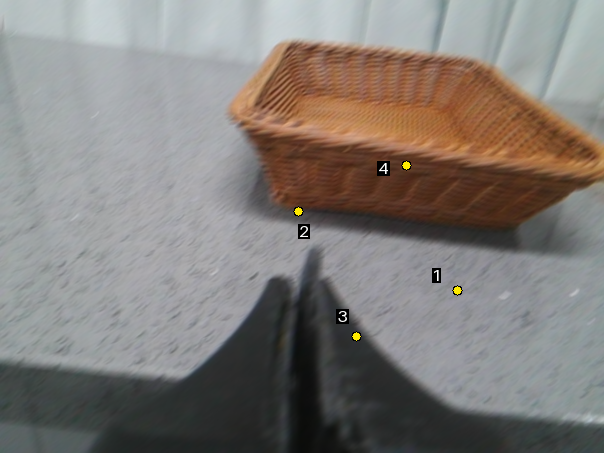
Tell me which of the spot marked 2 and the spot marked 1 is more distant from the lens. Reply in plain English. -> Farther: the spot marked 2
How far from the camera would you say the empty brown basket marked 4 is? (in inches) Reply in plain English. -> 10.7 inches.
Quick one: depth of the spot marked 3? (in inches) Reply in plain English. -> Somewhere near 3.2 inches.
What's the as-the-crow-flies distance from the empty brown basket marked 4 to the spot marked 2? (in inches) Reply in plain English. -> 3.3 inches or so.
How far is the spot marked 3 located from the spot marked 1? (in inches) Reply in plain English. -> About 7.6 inches apart.
